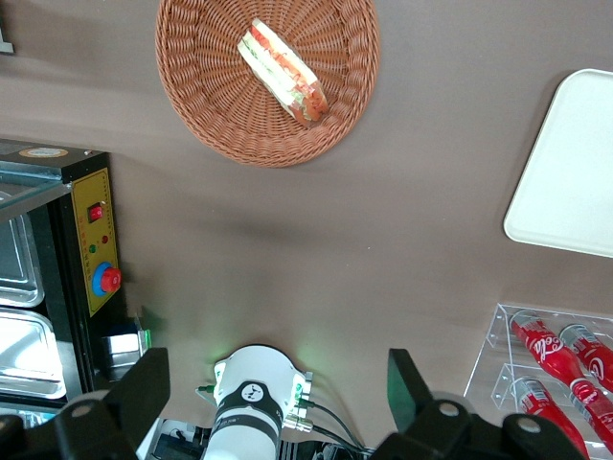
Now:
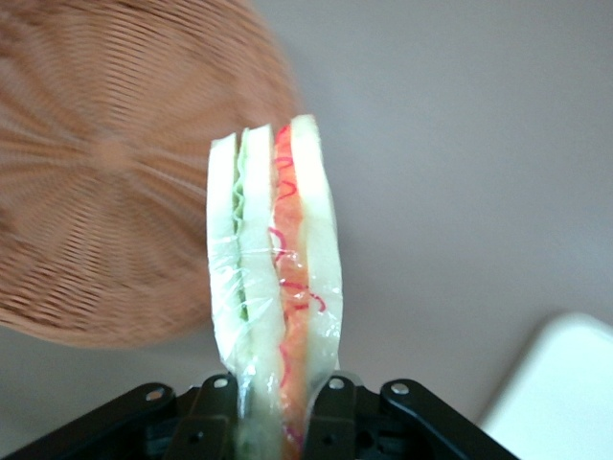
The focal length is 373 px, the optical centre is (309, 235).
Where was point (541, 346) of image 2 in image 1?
[557, 98]
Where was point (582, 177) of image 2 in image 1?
out of view
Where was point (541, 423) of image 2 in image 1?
[567, 150]
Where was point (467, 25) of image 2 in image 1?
out of view
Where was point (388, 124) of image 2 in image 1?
out of view
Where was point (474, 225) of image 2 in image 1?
[493, 29]
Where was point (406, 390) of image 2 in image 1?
on the gripper
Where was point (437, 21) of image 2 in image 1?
out of view
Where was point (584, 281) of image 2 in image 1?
[582, 42]
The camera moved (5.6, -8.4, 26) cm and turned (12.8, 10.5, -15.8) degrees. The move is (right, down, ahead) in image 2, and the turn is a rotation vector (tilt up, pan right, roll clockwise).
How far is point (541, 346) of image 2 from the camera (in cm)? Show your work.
In image 1: (557, 98)
Lens distortion: small
Corrected for the turn = (557, 98) rotated by (-12.8, -10.5, 15.8) degrees = (475, 248)
Disparity in y = 248 − 346 = -98 px
Pixels from centre = 248 − 235 = 13 px
Depth = (focal length × move down − pixels from centre × move ahead) ÷ disparity = (373 × (-8.4) − 13 × 26) ÷ (-98) = (-3133.2 − 338) ÷ (-98) = -3471.2 ÷ (-98) = 35.4 cm
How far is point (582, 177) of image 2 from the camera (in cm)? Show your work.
In image 1: out of view, so can't triangulate
Estimated depth ≈ 32.2 cm
